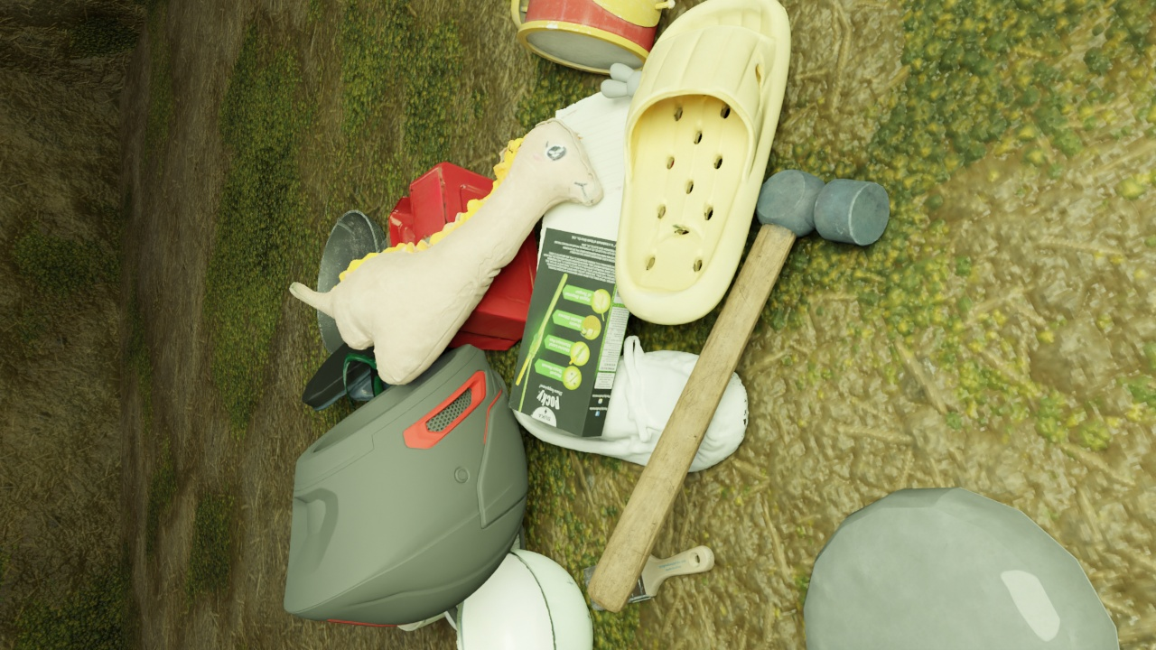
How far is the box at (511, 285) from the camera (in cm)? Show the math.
Opposite edges: (426, 171), (520, 339)
Physical span across the view ≈ 18.9 cm
Span in pixels = √((520 − 426)² + (339 − 171)²) = 193 px
Focal length ≈ 830 px
Distance from the camera = focal length × physical span ÷ span in pixels = 830 × 18.9 ÷ 193 = 81.3 cm
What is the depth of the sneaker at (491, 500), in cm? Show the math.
Opposite edges: (486, 371), (488, 630)
Physical span across the view ≈ 26.4 cm
Span in pixels = √((488 − 486)² + (630 − 371)²) = 259 px
Distance from the camera = focal length × physical span ÷ span in pixels = 830 × 26.4 ÷ 259 = 84.6 cm
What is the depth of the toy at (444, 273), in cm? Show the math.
Opposite edges: (341, 338), (596, 174)
Physical span across the view ≈ 25.8 cm
Span in pixels = √((596 − 341)² + (338 − 174)²) = 303 px
Distance from the camera = focal length × physical span ÷ span in pixels = 830 × 25.8 ÷ 303 = 70.7 cm
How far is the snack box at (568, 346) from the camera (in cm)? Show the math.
Opposite edges: (594, 236), (553, 427)
Physical span across the view ≈ 15.2 cm
Span in pixels = √((594 − 553)² + (427 − 236)²) = 195 px
Distance from the camera = focal length × physical span ÷ span in pixels = 830 × 15.2 ÷ 195 = 64.7 cm
